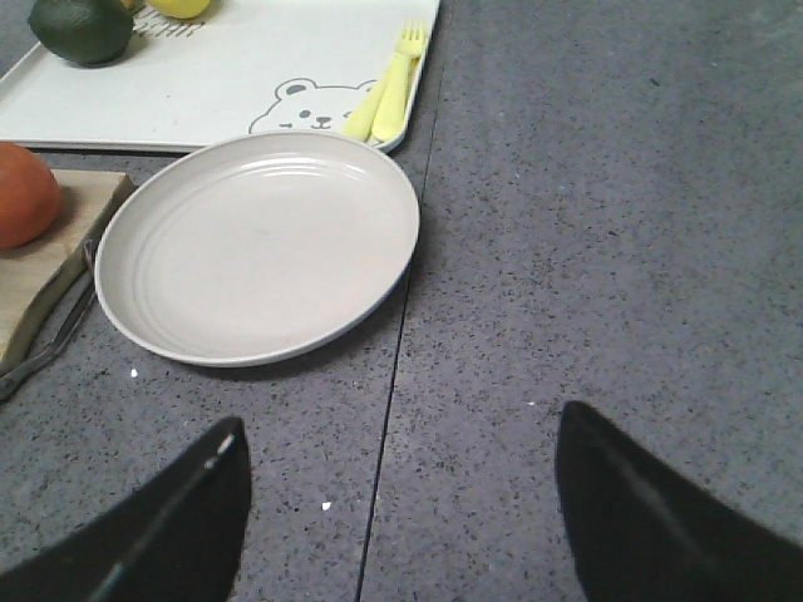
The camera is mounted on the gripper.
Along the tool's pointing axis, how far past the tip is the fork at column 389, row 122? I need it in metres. 0.381
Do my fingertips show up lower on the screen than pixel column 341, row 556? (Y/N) N
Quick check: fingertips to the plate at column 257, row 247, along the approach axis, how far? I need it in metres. 0.291
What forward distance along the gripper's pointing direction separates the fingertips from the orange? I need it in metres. 0.283
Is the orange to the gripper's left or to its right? left
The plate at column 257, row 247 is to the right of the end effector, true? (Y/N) N
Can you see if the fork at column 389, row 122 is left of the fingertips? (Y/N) Y
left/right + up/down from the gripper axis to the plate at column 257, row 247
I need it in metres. left: 0.097, down: 0.048
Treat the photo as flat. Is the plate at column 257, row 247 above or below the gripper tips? above
